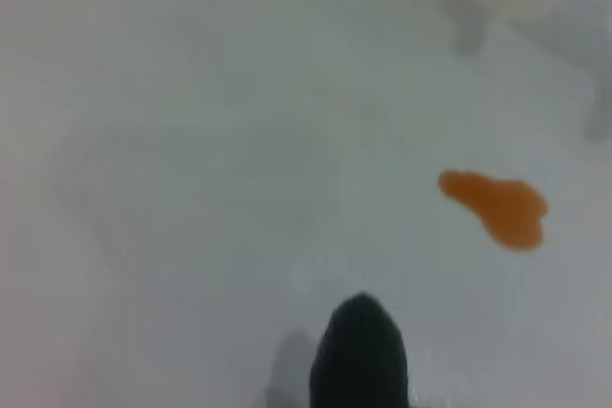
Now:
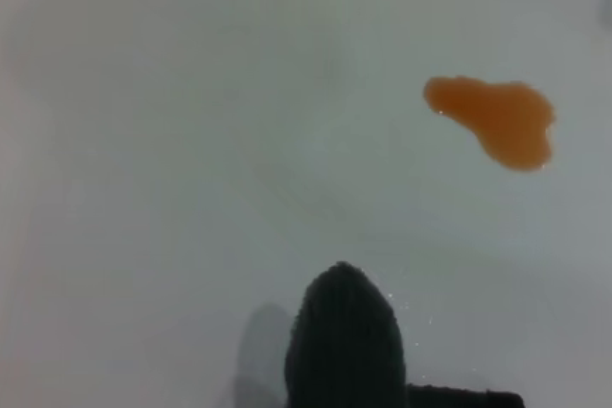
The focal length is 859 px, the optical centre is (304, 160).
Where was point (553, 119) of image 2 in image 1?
[547, 211]
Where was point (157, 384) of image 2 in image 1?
[203, 387]
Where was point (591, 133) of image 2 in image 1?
[579, 226]
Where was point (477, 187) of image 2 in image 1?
[478, 259]
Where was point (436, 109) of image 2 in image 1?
[447, 195]
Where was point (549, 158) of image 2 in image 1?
[541, 242]
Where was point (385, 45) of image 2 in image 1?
[405, 139]
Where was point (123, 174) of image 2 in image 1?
[185, 219]
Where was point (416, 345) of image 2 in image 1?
[420, 381]
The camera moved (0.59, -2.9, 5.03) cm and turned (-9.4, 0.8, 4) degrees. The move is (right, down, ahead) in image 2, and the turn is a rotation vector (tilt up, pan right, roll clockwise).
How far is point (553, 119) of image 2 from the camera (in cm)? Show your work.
In image 1: (547, 211)
Lens distortion: small
Corrected for the turn = (547, 211) rotated by (9.4, -0.8, -4) degrees = (533, 53)
Parallax in y = 53 - 119 = -66 px
Pixels from centre = 53 - 160 = -107 px
Depth = (focal length · move down - pixels from centre · move ahead) / parallax = (859 · (-2.9) - (-107) · 5.03) / (-66) = (-2491.1 - (-538.21)) / (-66) = -1952.89 / (-66) = 29.6 cm
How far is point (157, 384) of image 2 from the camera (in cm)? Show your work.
In image 1: (203, 387)
Lens distortion: small
Corrected for the turn = (203, 387) rotated by (9.4, -0.8, -4) degrees = (205, 248)
Parallax in y = 248 - 384 = -136 px
Pixels from centre = 248 - 160 = 88 px
Depth = (focal length · move down - pixels from centre · move ahead) / parallax = (859 · (-2.9) - 88 · 5.03) / (-136) = (-2491.1 - 442.64) / (-136) = -2933.74 / (-136) = 21.6 cm
